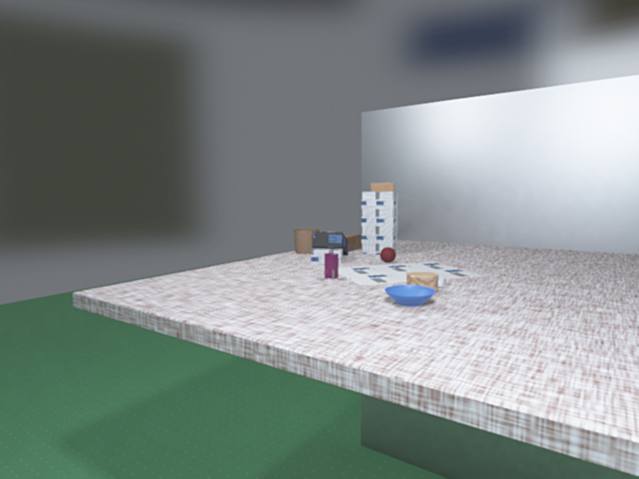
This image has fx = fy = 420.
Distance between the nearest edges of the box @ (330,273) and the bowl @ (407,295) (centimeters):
19.7
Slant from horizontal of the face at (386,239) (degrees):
90
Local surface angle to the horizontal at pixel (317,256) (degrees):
90
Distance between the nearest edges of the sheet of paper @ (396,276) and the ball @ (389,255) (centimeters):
1.2
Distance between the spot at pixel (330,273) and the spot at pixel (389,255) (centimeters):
24.5
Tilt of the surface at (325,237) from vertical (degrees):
17
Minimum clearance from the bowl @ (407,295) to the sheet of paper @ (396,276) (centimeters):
11.8
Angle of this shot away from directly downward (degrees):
84
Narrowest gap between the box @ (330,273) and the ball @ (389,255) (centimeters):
22.2
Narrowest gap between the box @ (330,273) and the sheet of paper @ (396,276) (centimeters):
1.8
